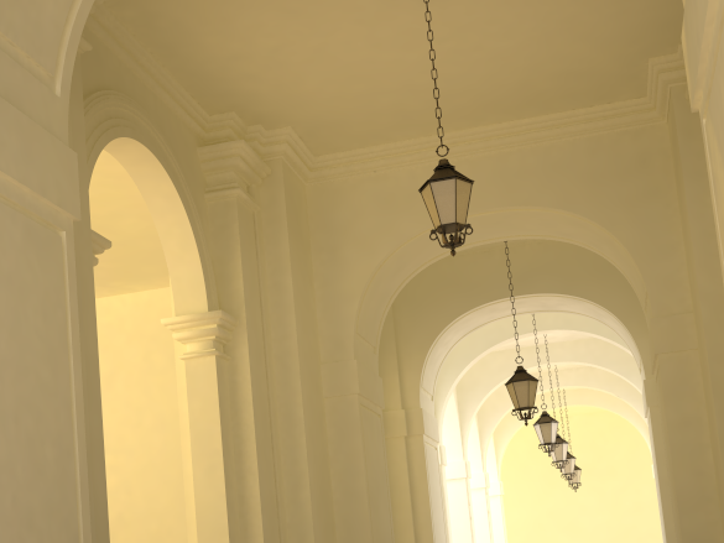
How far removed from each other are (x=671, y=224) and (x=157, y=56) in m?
6.09

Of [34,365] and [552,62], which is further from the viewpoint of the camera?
[552,62]

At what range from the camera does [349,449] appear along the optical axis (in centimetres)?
1309

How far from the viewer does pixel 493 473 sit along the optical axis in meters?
33.5

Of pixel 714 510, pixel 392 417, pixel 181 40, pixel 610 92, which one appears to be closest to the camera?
pixel 181 40

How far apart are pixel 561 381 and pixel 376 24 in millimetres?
20489

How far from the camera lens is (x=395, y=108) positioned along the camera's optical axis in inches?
504

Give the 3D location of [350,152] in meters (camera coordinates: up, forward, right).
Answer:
(1.45, 13.85, -0.14)

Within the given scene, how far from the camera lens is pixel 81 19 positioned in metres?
6.84

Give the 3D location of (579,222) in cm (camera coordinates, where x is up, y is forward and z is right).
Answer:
(59, 1344, 266)

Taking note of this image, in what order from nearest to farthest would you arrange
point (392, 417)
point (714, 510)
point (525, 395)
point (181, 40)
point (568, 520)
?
point (181, 40)
point (714, 510)
point (525, 395)
point (392, 417)
point (568, 520)

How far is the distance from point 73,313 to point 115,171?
26.2ft

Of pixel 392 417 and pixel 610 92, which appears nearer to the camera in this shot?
pixel 610 92

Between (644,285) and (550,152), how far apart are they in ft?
6.47

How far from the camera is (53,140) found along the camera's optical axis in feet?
21.2

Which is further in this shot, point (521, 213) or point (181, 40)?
point (521, 213)

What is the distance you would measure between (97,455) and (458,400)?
63.3ft

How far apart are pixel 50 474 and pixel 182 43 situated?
616 centimetres

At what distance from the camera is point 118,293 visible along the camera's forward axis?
19.3 m

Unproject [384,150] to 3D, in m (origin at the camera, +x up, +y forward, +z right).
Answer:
(1.47, 13.77, 0.28)

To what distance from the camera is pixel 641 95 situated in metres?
13.1

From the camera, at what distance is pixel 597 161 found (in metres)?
13.3

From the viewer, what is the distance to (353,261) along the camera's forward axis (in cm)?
1369
